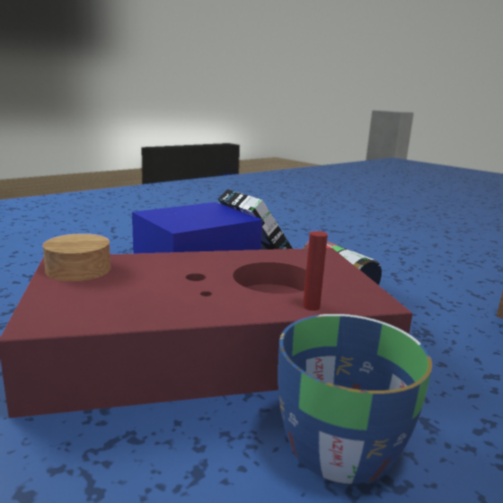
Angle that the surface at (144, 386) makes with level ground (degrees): 90°
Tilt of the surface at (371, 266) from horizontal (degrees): 89°
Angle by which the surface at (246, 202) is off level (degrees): 39°
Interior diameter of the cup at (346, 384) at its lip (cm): 5.9cm
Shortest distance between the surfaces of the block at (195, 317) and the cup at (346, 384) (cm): 1.2cm
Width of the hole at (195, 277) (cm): 1.2cm
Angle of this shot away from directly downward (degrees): 71°
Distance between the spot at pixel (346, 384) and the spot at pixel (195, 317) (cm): 8.2cm
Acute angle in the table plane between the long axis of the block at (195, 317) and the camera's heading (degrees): 76°
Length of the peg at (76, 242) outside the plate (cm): 1.7cm
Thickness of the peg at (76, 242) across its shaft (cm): 3.7cm
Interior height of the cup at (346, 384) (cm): 4.4cm
